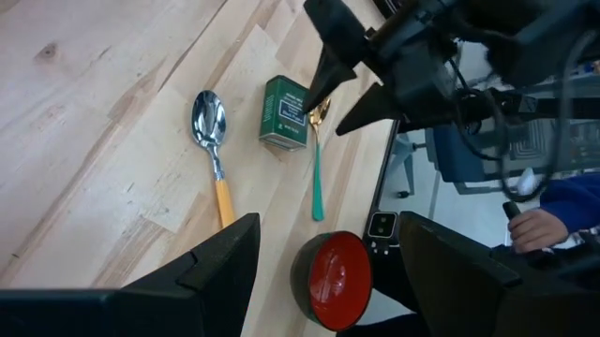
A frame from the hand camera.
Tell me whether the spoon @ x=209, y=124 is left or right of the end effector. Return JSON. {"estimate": "left"}
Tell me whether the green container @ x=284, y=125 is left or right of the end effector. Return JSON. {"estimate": "left"}
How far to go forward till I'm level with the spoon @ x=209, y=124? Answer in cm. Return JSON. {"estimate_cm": 22.2}
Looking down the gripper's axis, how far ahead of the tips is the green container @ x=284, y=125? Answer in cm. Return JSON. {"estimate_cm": 27.4}
